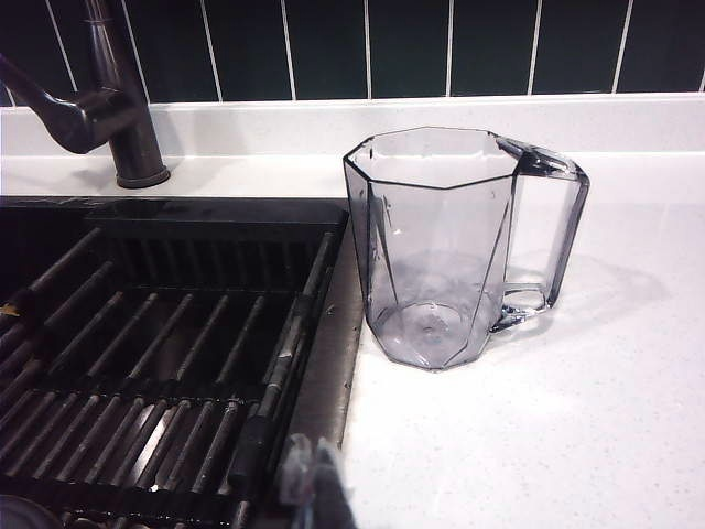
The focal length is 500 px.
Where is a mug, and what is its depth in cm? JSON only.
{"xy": [442, 249], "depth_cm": 21.2}
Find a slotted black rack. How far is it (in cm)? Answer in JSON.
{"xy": [166, 353], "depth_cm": 37.5}
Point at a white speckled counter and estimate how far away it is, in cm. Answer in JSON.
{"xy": [552, 419], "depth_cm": 22.3}
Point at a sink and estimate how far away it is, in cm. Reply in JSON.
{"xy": [332, 364], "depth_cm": 25.0}
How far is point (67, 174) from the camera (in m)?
0.513
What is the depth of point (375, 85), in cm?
49.7
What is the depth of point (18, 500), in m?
0.254
